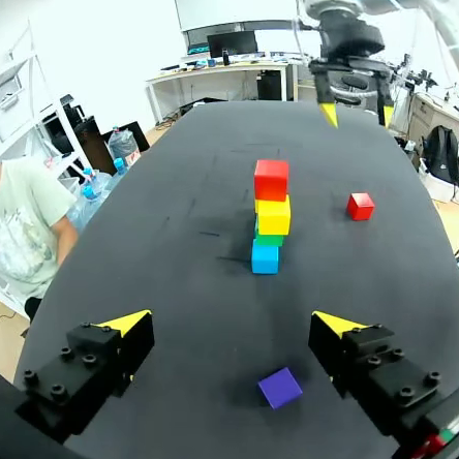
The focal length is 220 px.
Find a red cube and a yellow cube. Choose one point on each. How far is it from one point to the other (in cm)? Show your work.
Red cube: pixel (272, 173), depth ≈ 19.3 cm
Yellow cube: pixel (274, 214), depth ≈ 20.2 cm
Offset across the image ≈ 3.8 cm
Depth offset = 20.2 − 19.3 = 0.9 cm
Straight-line distance = √(offset across the image² + depth offset²) = √(3.8² + 0.9²) = 3.9 cm
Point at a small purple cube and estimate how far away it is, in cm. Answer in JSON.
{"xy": [280, 388], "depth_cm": 15.4}
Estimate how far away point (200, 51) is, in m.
2.28
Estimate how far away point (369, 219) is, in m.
0.29
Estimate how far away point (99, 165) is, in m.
1.56
